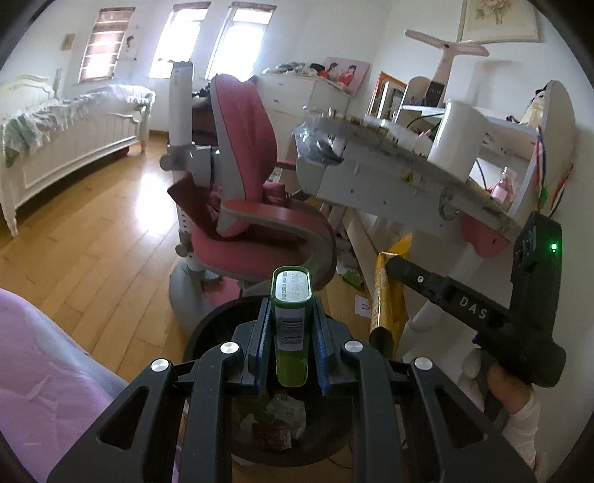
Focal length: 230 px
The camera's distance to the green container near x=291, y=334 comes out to 10.8 cm.
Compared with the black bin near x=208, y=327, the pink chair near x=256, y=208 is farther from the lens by 10.8 cm.
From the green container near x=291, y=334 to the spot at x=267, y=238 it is 46.1 cm.
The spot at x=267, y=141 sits 63.3 cm from the camera.
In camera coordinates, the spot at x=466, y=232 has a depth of 36.5 cm.
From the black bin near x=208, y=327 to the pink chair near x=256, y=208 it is 22.7 cm.
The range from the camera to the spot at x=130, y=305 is 71.4 cm.
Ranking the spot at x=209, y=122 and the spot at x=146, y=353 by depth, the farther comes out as the spot at x=209, y=122.
